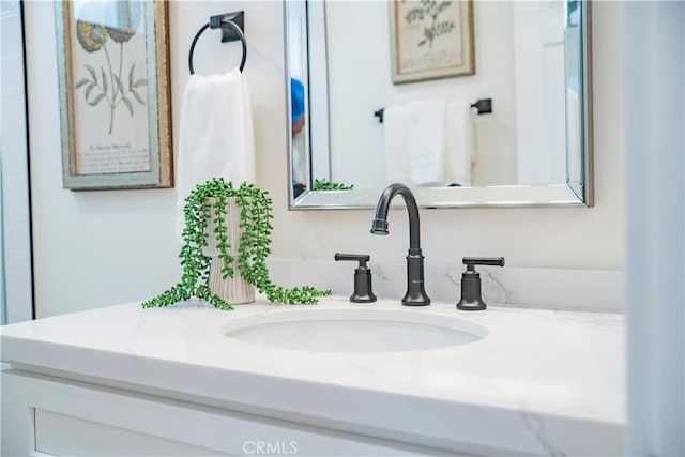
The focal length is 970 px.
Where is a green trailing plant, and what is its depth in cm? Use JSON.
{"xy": [247, 246], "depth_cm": 179.2}
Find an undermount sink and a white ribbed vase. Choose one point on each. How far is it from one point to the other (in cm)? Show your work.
Undermount sink: pixel (352, 331), depth ≈ 173.1 cm
White ribbed vase: pixel (230, 284), depth ≈ 179.6 cm
Difference across the image ≈ 23.9 cm
Depth difference = 179.6 - 173.1 = 6.5 cm
Total distance = sqrt(difference across the image^2 + depth difference^2) = sqrt(23.9^2 + 6.5^2) = 24.8 cm
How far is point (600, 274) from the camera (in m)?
1.67
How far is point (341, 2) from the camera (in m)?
1.91
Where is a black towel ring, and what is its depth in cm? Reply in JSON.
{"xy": [225, 37], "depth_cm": 204.2}
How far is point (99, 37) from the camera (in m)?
2.24
